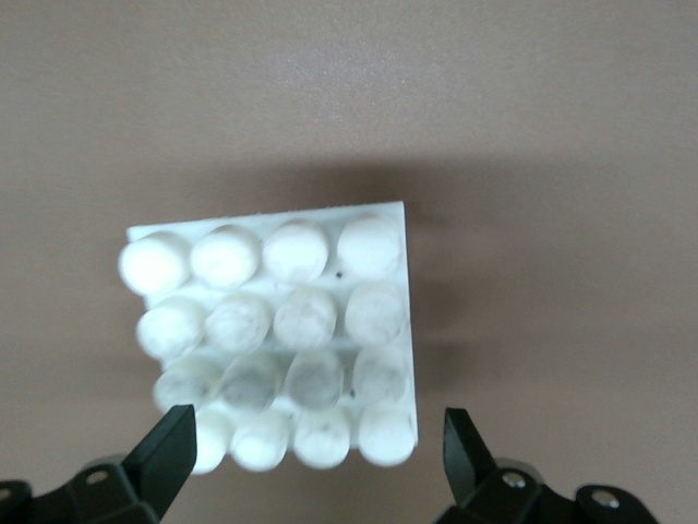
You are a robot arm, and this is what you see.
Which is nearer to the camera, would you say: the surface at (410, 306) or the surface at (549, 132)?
The surface at (549, 132)

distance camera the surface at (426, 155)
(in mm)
182 millimetres

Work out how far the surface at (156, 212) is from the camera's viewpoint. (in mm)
196 millimetres

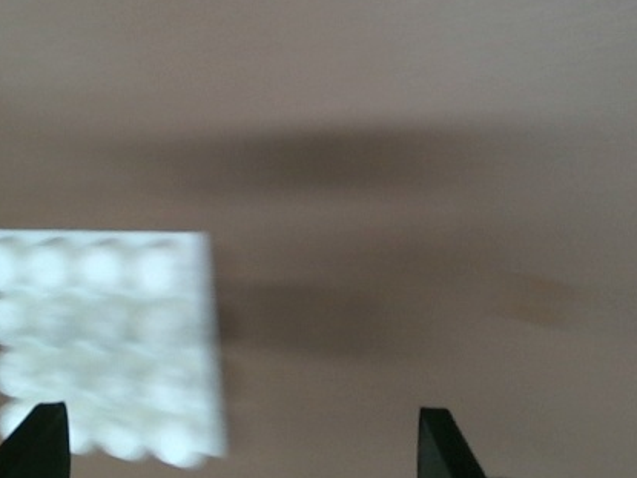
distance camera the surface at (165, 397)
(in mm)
315 millimetres

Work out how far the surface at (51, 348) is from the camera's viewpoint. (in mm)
321 millimetres

